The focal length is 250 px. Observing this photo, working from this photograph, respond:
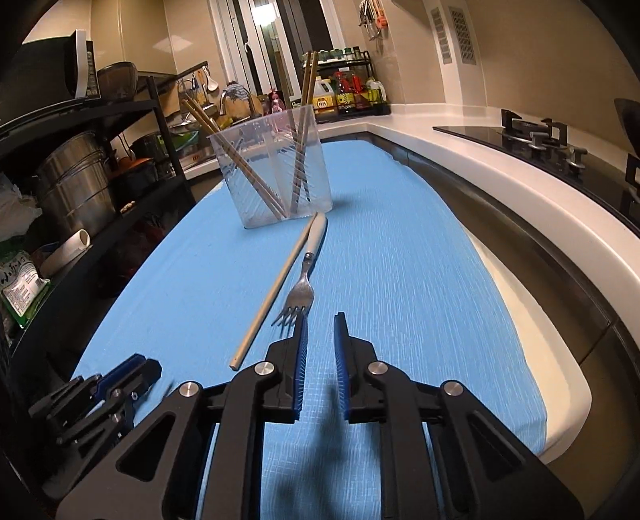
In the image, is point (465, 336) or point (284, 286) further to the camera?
point (284, 286)

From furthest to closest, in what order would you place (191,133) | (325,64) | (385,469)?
(191,133), (325,64), (385,469)

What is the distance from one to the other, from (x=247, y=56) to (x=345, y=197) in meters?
1.555

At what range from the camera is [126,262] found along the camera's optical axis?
67.4 cm

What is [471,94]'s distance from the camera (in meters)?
0.736

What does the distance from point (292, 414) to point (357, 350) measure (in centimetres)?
3.8

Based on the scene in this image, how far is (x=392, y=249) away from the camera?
24.5 cm

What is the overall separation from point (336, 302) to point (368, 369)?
0.412ft

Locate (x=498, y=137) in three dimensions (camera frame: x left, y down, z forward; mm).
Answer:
(-400, -275, 391)

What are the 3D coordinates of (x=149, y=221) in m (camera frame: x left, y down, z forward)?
(0.672, -0.151, 0.793)

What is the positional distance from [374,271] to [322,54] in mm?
1397

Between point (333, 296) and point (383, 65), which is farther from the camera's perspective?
point (383, 65)

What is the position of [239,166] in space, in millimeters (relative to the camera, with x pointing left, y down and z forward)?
(112, -131, 315)

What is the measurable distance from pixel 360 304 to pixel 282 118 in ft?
0.805

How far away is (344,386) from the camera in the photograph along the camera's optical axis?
0.244 ft

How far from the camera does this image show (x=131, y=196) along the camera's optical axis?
0.696m

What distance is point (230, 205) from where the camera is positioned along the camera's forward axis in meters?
0.492

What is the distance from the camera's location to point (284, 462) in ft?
0.338

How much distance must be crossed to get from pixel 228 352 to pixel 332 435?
10.7 centimetres

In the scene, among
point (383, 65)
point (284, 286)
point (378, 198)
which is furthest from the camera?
point (383, 65)

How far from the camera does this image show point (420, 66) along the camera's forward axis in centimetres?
79.0

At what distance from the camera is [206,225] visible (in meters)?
0.431

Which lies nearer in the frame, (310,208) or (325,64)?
(310,208)
